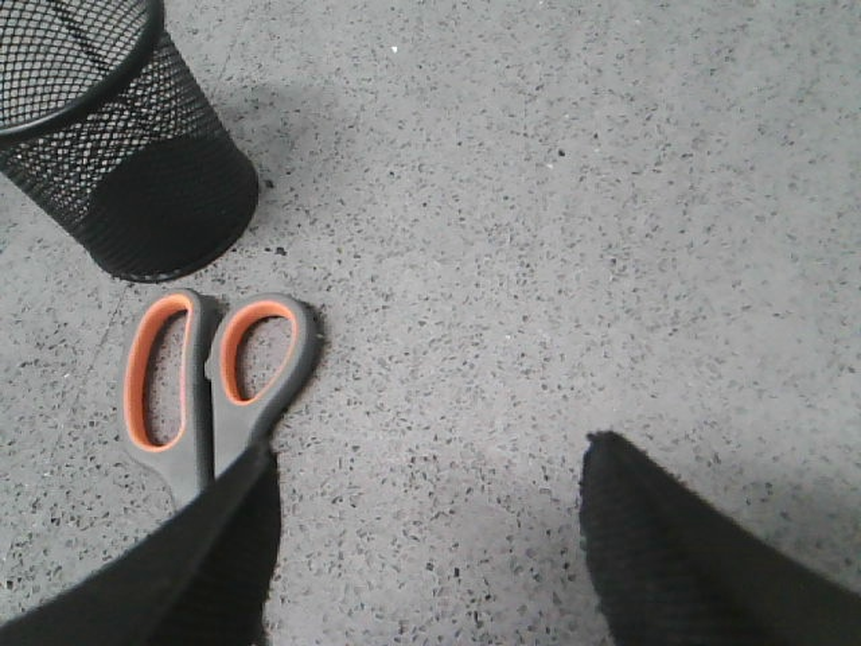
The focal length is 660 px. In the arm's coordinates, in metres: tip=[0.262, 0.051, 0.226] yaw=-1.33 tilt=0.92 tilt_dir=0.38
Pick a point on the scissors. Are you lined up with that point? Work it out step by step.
Scissors: at (222, 420)
Where the gripper would land if it went straight down: (506, 585)
Offset right in the image: about -0.097 m
Offset up in the image: about 0.060 m
Image right, in the arm's axes = (cos(yaw), sin(yaw)) = (cos(-1.33), sin(-1.33)) = (0.238, -0.971)
Image up, in the arm's axes = (-sin(yaw), cos(yaw)) = (0.971, 0.238)
Move = offset right * image right + offset up * image up = -0.097 * (0.238, -0.971) + 0.060 * (0.971, 0.238) = (0.035, 0.108) m
Goal = tip + move = (0.262, 0.051) + (0.035, 0.108) = (0.297, 0.159) m
Distance to move = sqrt(0.035^2 + 0.108^2) = 0.114 m
Lined up (within 0.02 m)? 0.114 >= 0.02, so no
